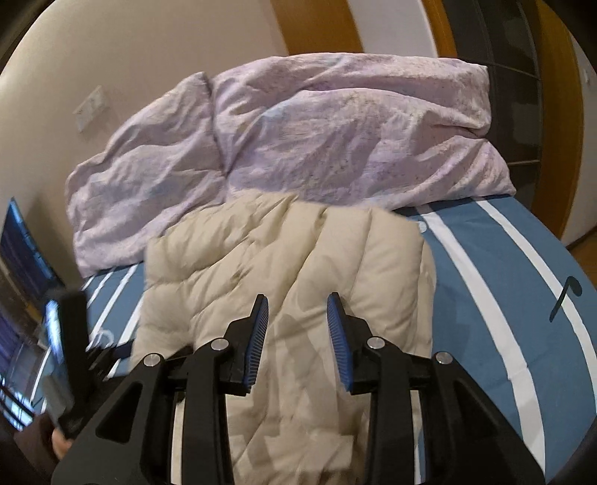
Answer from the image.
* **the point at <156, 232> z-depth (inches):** 17.3
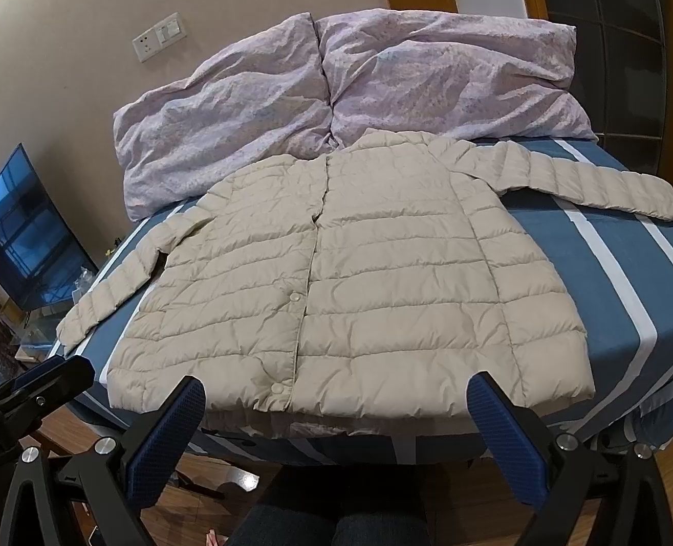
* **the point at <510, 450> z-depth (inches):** 2.8
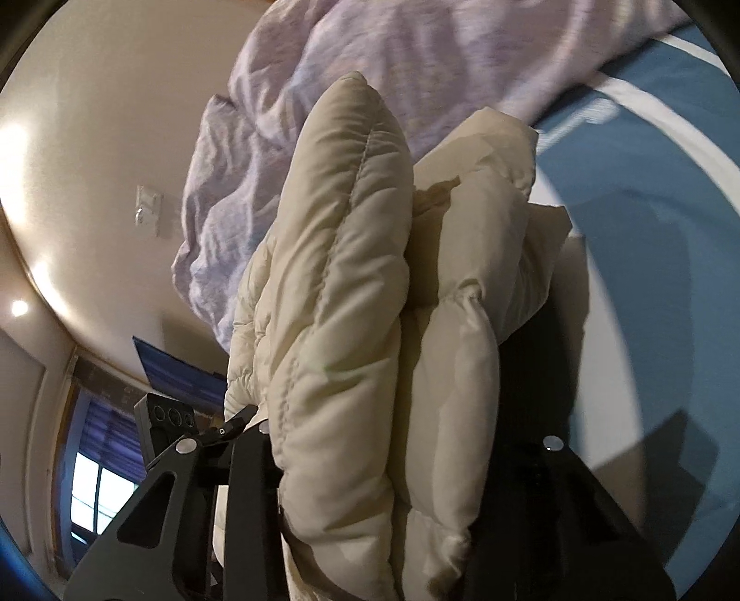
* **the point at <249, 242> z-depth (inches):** 18.0
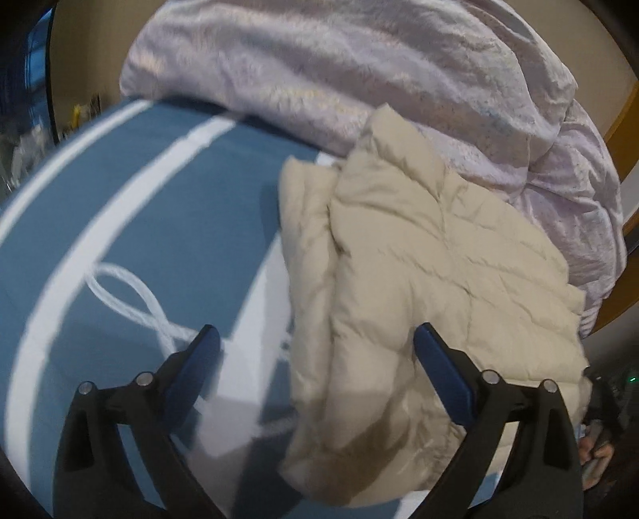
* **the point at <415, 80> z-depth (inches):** 7.8
